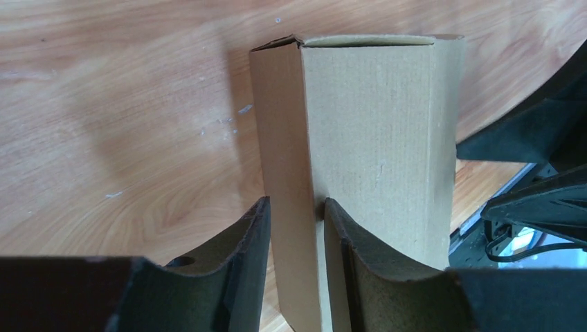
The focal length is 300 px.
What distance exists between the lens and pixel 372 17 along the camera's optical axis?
204mm

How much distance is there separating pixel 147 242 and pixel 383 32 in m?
0.203

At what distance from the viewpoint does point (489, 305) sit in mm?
31

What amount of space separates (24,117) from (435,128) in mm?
204

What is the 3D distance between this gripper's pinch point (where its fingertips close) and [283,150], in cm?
2.8

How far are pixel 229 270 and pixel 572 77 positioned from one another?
0.805 ft

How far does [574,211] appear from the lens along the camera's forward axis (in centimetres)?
17.5

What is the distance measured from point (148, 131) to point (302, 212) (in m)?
0.085

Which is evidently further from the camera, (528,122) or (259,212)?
(528,122)

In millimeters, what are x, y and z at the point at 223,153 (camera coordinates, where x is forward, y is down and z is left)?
(168, -8, 42)

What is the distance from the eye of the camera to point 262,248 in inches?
3.76

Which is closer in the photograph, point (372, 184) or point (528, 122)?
point (372, 184)

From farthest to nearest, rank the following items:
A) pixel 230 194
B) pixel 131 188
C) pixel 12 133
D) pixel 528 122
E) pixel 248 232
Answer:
pixel 528 122
pixel 230 194
pixel 131 188
pixel 12 133
pixel 248 232

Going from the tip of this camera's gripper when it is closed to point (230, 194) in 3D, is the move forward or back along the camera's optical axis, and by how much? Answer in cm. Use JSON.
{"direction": "forward", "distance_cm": 2.6}

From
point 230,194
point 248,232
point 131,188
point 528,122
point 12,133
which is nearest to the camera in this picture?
point 248,232

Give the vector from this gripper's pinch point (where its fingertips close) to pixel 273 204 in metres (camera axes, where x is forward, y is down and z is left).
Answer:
(0.028, 0.004, 0.013)

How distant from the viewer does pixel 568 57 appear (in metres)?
0.395

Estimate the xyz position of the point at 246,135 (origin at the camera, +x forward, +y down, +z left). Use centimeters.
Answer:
(17.3, -2.0, 3.0)

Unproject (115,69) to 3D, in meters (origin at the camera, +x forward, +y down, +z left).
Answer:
(0.132, -0.045, 0.082)

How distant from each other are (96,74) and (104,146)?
32 mm

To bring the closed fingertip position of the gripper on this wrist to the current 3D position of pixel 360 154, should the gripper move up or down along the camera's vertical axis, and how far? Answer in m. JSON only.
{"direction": "up", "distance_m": 0.025}

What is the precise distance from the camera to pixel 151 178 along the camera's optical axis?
0.150 m

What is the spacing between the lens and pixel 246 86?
6.57 inches

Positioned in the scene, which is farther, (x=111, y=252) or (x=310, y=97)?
(x=111, y=252)

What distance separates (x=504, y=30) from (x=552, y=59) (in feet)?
0.437

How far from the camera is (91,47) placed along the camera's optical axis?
0.413ft

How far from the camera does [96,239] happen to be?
143mm
